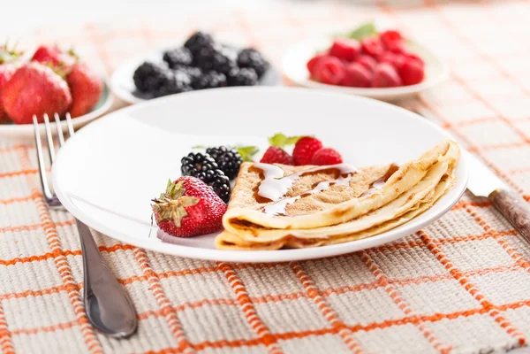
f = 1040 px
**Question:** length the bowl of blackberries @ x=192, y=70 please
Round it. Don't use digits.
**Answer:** Five inches.

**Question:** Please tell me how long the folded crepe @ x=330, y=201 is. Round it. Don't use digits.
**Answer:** Five inches.

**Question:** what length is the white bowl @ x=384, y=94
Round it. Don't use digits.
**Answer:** Five inches.

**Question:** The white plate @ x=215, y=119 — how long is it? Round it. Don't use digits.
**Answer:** Ten inches.

